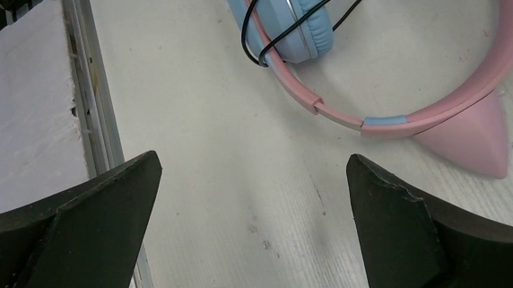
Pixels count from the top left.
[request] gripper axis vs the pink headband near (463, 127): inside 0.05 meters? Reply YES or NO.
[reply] NO
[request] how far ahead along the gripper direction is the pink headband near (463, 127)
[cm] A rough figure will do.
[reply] 4
